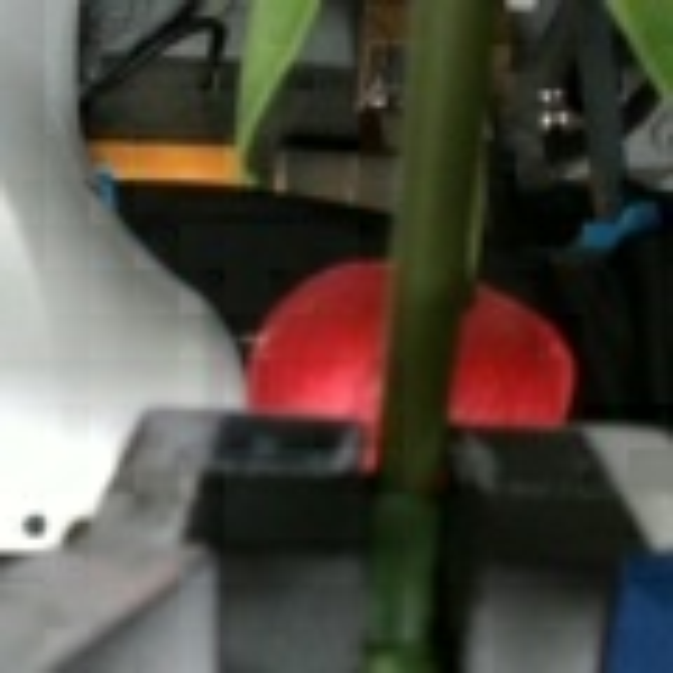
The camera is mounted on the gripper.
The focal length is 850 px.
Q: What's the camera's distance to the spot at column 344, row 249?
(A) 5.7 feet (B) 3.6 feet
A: (B) 3.6 feet
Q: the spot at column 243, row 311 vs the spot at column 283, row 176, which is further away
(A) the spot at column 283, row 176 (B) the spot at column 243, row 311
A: (A) the spot at column 283, row 176
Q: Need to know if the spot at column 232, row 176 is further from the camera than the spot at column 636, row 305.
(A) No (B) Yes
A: (B) Yes
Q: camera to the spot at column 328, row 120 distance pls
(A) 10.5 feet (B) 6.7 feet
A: (B) 6.7 feet
